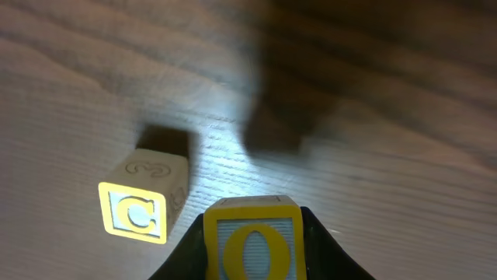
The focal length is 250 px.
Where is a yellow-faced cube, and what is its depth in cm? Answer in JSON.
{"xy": [144, 189], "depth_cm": 10.3}
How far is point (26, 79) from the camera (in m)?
0.12
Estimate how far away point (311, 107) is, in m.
0.11
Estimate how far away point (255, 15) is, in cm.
9.8
